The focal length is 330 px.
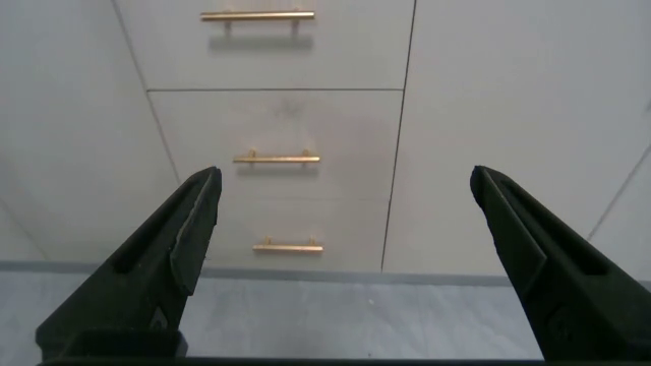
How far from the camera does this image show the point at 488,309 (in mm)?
767

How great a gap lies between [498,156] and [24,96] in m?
0.788

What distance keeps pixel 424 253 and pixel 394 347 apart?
21.4 centimetres

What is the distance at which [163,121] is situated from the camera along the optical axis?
53.4 centimetres

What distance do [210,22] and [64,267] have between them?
845mm

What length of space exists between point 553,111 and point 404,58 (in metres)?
0.264

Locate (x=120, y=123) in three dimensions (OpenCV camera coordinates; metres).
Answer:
(-0.333, -0.095, 0.540)

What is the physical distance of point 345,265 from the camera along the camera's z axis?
0.783 m

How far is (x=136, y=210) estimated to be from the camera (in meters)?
0.677

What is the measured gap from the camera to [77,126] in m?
0.549

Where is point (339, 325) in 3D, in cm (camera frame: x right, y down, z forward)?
(3.8, 33.0, 74.8)

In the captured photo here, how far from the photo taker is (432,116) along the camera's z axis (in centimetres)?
52.0

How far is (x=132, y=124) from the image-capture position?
538 millimetres

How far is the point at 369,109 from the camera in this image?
1.686ft

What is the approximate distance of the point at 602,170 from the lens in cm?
58.9

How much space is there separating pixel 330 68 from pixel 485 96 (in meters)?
0.241

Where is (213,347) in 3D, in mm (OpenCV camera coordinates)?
(-240, 365, 718)

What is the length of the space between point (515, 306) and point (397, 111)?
591 millimetres

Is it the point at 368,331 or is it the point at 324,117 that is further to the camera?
the point at 368,331
